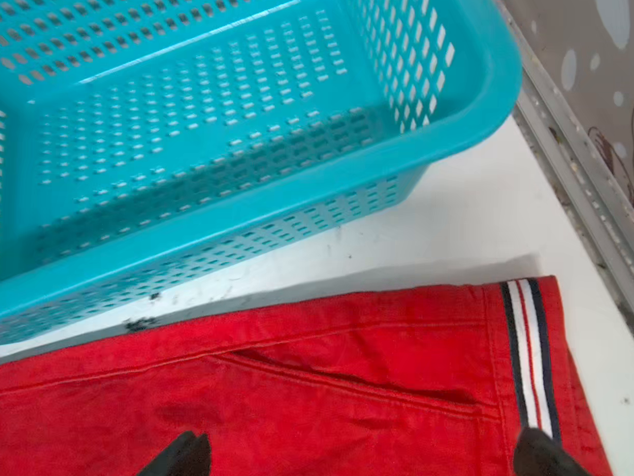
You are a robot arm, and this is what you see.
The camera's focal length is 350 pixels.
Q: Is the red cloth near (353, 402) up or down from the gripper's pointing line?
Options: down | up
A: down
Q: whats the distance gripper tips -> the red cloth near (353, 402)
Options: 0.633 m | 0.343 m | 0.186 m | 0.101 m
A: 0.101 m
